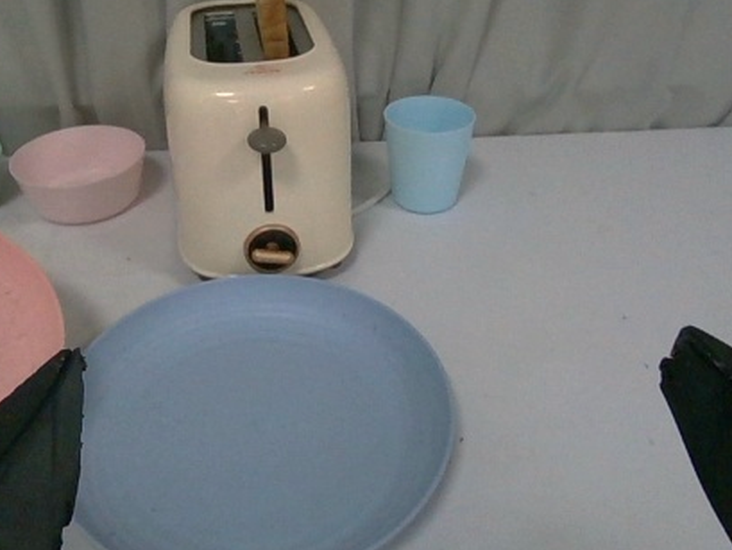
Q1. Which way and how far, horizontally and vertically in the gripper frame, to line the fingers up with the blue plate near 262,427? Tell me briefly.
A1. Go 2.4 cm to the left and 25.4 cm down.

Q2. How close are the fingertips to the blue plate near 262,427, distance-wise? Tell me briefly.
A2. 33.2 cm in a straight line.

